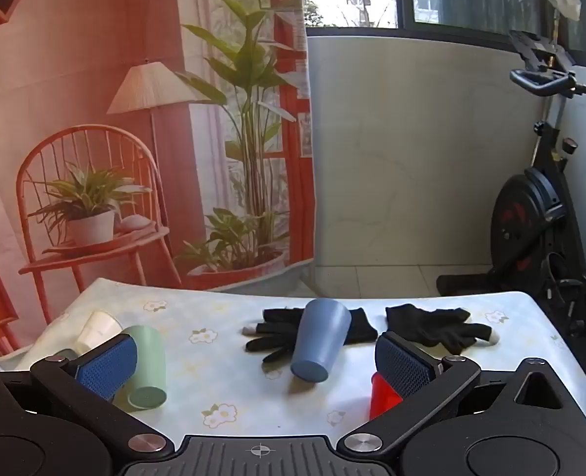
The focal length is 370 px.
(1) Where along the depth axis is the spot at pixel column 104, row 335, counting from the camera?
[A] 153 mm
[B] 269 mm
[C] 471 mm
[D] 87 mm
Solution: C
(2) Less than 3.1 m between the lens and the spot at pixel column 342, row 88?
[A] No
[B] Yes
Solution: B
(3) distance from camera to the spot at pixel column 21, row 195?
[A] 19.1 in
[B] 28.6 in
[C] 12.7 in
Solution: B
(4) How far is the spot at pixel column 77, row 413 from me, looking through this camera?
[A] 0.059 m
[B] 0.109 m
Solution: A
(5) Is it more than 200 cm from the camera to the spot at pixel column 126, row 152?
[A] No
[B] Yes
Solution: A
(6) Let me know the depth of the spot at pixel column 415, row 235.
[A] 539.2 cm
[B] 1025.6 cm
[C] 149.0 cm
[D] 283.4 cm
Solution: C
